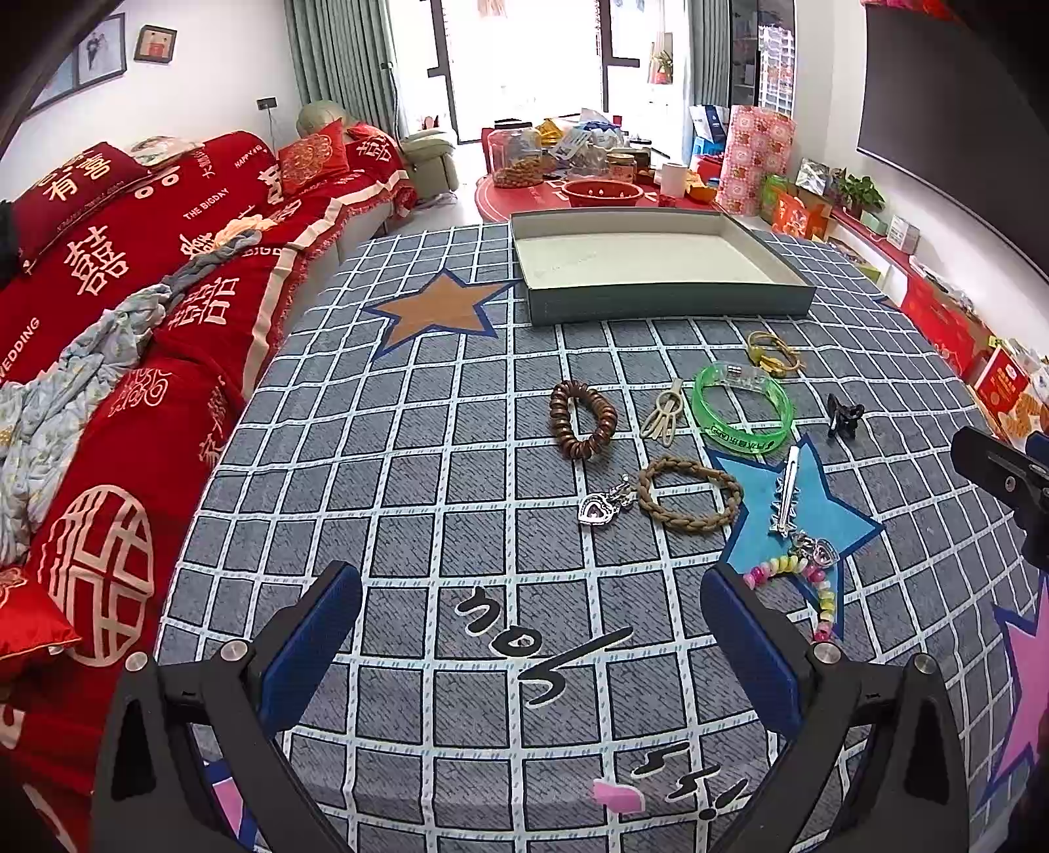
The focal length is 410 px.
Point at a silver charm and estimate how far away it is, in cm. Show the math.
Position in the image: (598, 508)
Opposite edges: (577, 520), (634, 489)
Apparent size = √((634 - 577)² + (520 - 489)²) = 65 px
Physical size ≈ 3.5 cm
Depth = focal length × physical size / apparent size = 410 × 3.5 / 65 = 22.1 cm
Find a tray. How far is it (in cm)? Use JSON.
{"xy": [617, 262], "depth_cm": 39.0}
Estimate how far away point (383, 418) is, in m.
0.269
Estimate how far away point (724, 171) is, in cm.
189.5
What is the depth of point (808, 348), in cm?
29.5
